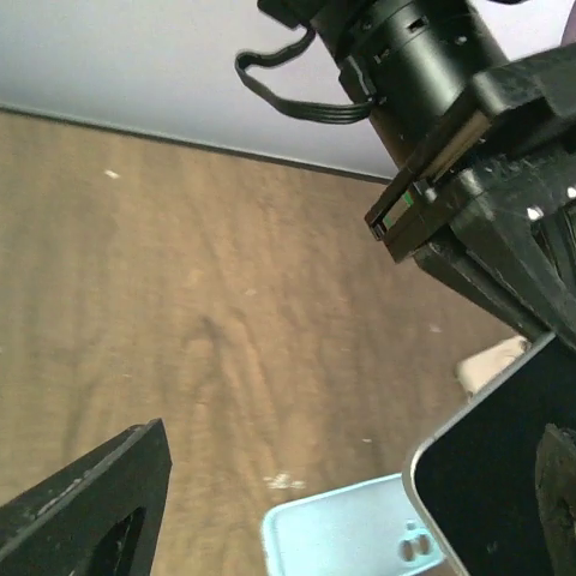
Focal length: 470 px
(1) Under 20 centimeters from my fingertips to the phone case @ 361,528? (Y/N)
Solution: N
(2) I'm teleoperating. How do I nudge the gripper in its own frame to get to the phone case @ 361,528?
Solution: 0.1 centimeters right, 26.5 centimeters down, 18.7 centimeters forward
